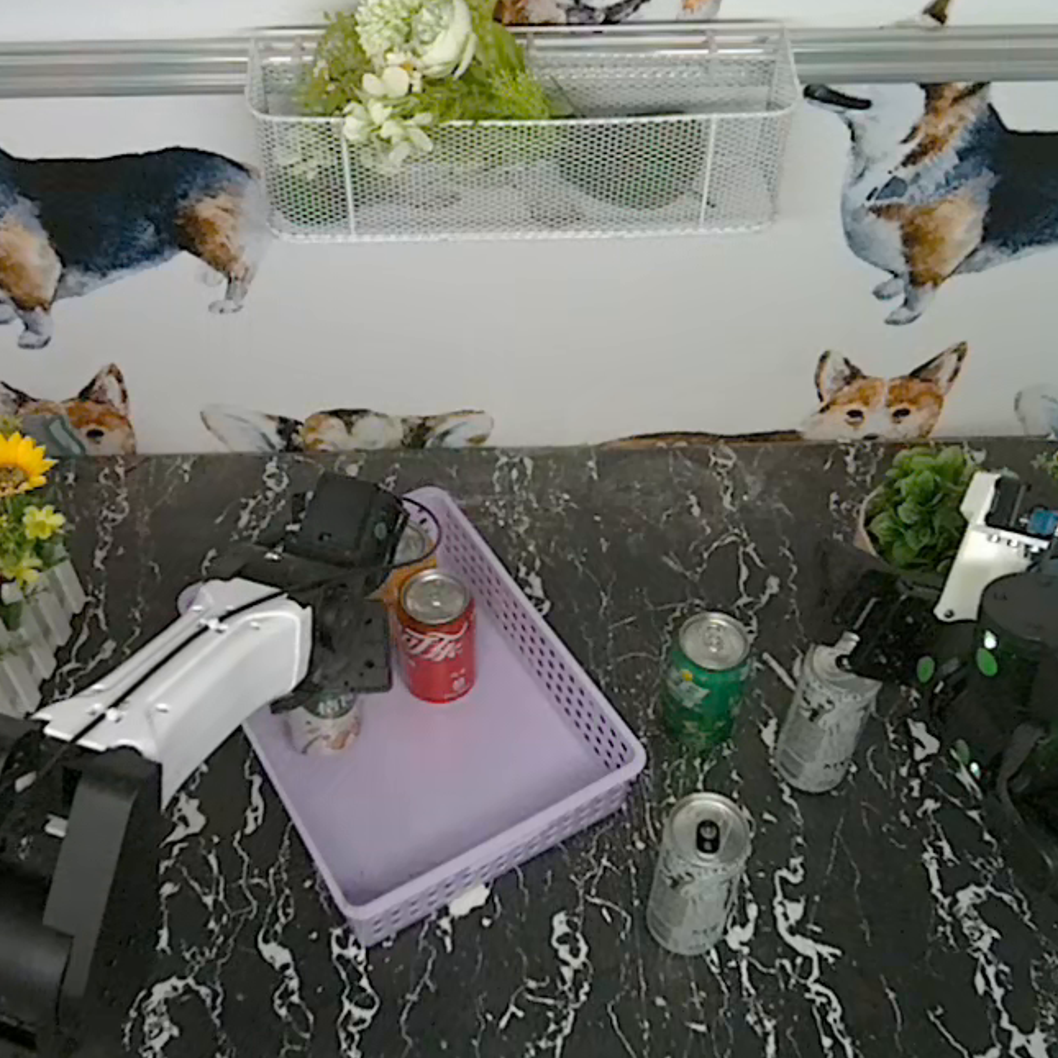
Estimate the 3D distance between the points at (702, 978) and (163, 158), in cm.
78.4
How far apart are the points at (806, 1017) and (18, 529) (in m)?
0.694
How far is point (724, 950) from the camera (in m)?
0.911
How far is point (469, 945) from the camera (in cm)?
91.4
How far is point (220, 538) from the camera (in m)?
1.182
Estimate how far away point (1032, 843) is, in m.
0.610
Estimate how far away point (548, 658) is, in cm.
101.2
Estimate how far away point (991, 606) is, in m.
0.631
